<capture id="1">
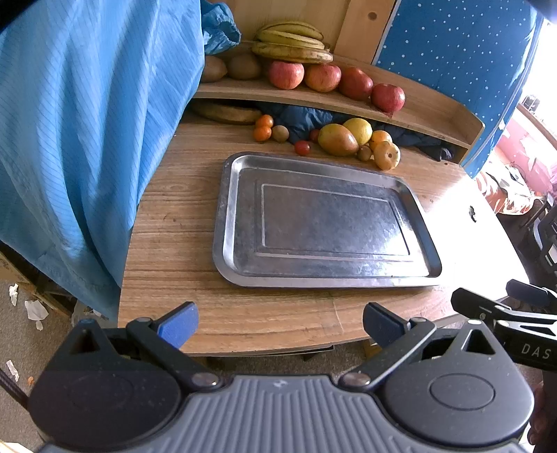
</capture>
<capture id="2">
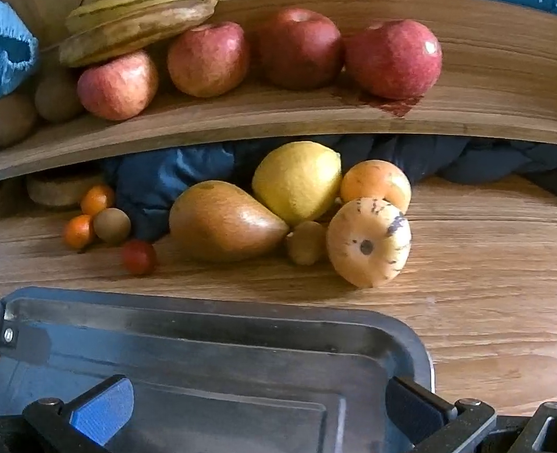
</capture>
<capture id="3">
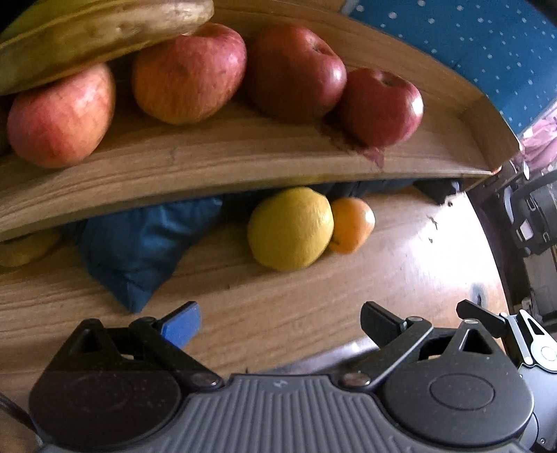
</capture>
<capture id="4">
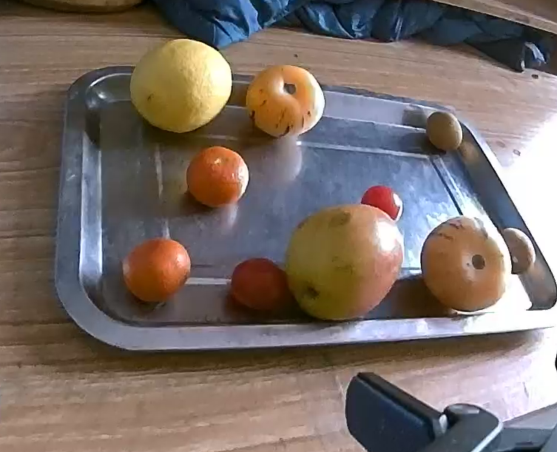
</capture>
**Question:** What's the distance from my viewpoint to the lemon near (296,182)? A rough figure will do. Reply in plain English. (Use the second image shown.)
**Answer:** Close to 243 mm.

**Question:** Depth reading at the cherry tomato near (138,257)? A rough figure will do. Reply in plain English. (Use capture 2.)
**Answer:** Maybe 251 mm.

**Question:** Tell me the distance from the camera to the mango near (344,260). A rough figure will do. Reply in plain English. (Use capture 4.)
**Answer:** Estimated at 233 mm.

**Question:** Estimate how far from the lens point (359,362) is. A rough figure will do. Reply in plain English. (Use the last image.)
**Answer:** Depth: 251 mm.

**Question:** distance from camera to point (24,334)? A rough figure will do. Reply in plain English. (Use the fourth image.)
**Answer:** 205 mm, roughly.

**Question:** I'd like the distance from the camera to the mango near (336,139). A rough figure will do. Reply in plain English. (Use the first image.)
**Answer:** Close to 378 mm.

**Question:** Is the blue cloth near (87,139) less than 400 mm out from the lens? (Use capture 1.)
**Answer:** Yes

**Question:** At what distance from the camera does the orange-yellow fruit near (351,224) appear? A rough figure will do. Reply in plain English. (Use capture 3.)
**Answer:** Close to 185 mm.

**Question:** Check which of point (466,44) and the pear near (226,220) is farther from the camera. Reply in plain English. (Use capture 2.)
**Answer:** The more distant is point (466,44).

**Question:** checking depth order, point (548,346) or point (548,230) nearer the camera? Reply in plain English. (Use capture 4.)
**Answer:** Point (548,346) is nearer the lens.

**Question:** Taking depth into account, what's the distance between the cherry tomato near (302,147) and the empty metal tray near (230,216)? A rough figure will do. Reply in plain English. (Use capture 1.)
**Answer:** Around 175 mm, point to point.

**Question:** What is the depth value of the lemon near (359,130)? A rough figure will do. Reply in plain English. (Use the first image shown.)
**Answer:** Its depth is about 404 mm.

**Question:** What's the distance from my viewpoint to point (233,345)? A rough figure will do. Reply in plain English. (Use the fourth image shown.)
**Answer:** Roughly 220 mm from the viewpoint.

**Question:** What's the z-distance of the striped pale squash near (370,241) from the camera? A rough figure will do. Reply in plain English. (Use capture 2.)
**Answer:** 209 mm from the camera.

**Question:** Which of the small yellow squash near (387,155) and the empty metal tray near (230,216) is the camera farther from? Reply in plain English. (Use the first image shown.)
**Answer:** the small yellow squash

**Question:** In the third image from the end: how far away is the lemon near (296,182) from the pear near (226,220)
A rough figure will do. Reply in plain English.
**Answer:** It's about 51 mm.

